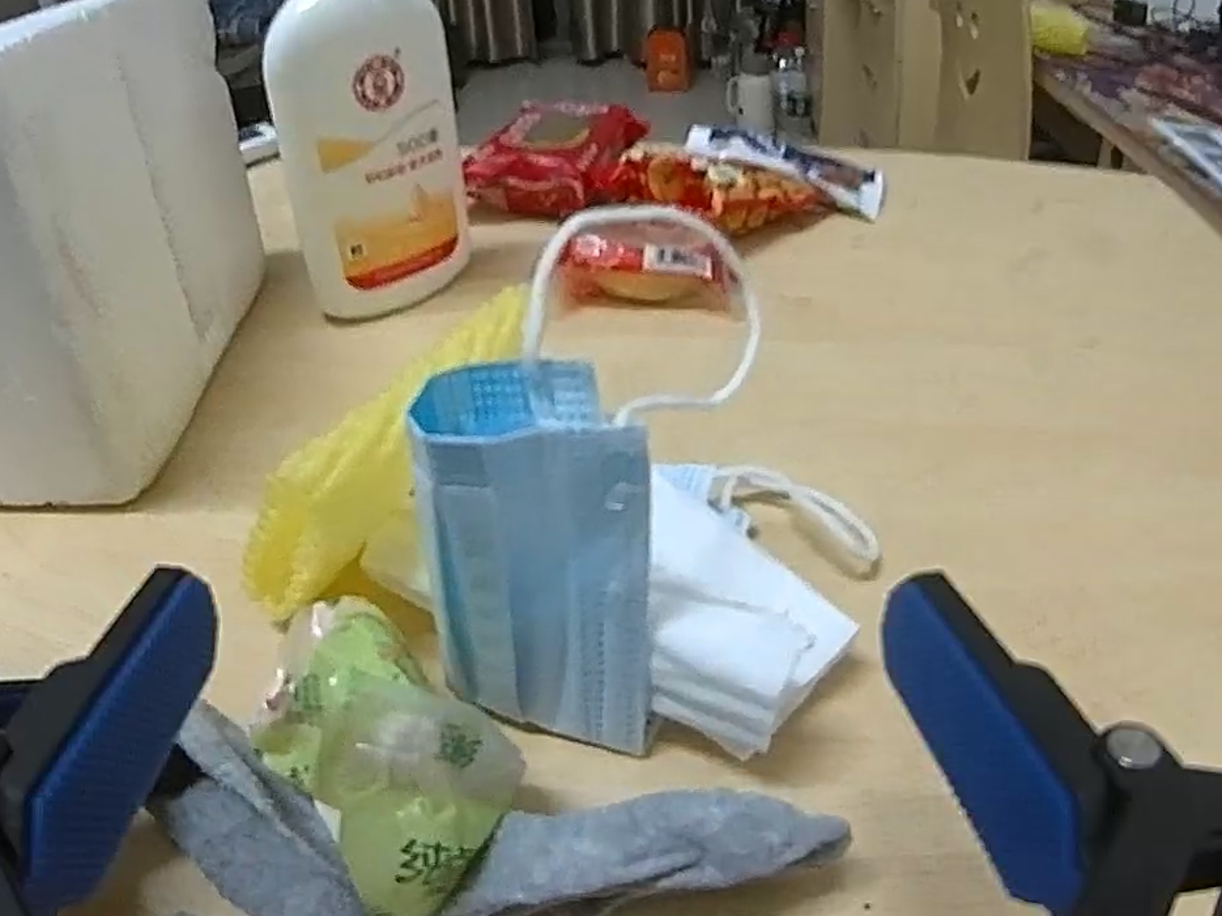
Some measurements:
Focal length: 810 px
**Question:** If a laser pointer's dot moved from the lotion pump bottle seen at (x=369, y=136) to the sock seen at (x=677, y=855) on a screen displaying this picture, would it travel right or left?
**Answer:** Right.

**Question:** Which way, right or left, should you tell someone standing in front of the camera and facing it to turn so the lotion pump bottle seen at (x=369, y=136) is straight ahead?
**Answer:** Right.

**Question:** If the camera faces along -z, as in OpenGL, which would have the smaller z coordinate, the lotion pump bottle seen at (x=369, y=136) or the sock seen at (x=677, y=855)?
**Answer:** The lotion pump bottle.

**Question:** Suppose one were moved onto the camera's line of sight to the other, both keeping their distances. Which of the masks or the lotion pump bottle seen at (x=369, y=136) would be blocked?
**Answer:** The lotion pump bottle.

